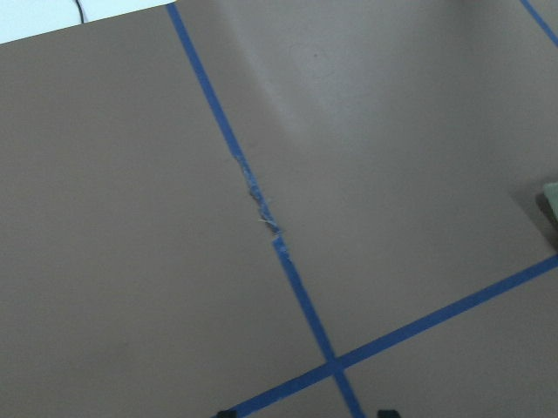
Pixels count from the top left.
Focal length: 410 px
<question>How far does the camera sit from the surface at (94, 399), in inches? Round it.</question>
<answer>Roughly 12 inches.</answer>
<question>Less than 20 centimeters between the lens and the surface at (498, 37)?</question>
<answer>no</answer>
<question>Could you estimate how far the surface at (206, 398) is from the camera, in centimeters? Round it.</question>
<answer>The surface at (206, 398) sits about 30 centimeters away.</answer>
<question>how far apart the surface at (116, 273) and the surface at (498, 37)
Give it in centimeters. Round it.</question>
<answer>47 centimeters or so.</answer>
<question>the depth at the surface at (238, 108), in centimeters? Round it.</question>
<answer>Somewhere near 40 centimeters.</answer>
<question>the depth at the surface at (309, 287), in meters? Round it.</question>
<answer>It's roughly 0.34 meters from the lens.</answer>
